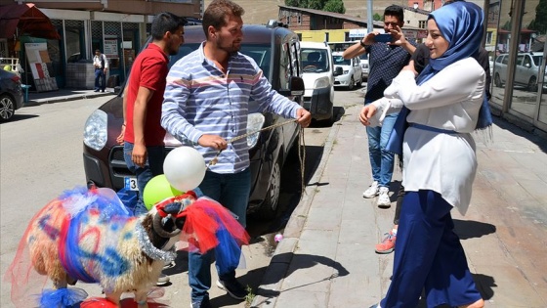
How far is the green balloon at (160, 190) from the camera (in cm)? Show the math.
Edges: (146, 209), (182, 192)
Real size: about 21.2 cm
Size in the image = sqrt((182 - 146)^2 + (209 - 192)^2) = 40 px
Focal length: about 540 px
Distance = focal length * real size / size in the image = 540 * 21.2 / 40 = 286.2 cm
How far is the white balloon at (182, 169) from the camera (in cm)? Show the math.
Edges: (184, 146), (184, 192)
Real size: about 23.9 cm
Size in the image = 192 - 146 = 46 px
Distance = focal length * real size / size in the image = 540 * 23.9 / 46 = 280.6 cm
